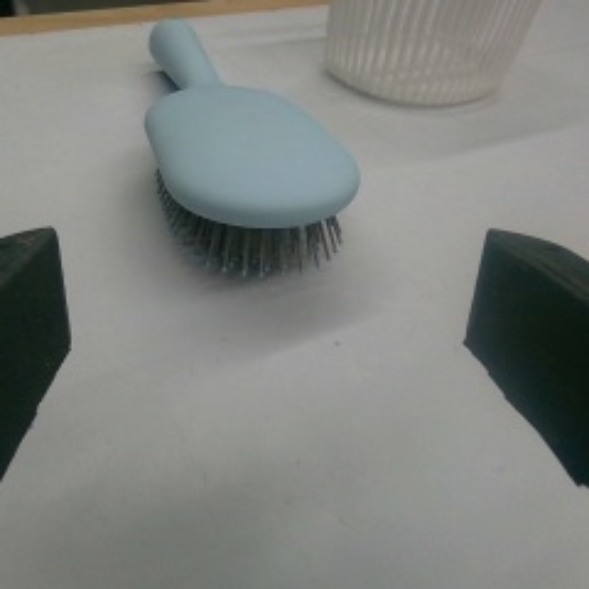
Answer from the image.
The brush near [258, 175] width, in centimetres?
9.4
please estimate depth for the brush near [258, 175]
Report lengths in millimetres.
174
